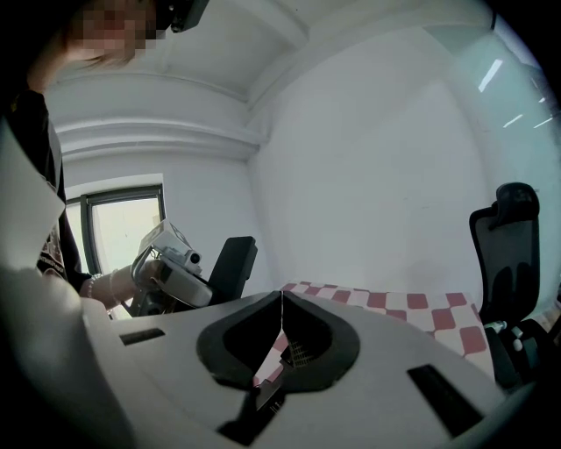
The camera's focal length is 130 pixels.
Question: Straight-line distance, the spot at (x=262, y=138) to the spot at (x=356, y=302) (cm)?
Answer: ~170.0cm.

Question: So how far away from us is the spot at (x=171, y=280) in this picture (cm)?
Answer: ~11.1cm.

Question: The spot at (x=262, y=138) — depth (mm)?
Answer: ~1376mm.

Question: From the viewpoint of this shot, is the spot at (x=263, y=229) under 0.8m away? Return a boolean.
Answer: False

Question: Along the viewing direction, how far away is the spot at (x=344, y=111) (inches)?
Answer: ~31.0in.

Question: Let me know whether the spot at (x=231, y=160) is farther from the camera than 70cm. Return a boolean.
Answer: True

